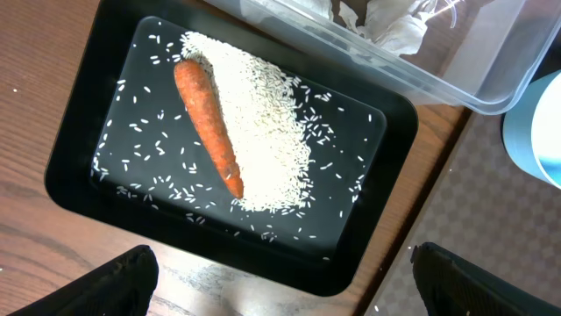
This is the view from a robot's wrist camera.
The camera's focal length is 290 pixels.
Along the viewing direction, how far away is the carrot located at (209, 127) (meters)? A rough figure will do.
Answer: 0.25 m
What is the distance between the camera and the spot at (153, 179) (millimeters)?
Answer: 269 mm
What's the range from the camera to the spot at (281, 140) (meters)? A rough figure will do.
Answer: 0.27 m
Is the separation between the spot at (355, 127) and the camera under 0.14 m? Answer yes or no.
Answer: No
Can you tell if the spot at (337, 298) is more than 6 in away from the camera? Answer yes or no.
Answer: Yes
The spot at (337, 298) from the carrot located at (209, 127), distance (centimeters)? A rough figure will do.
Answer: 22 cm
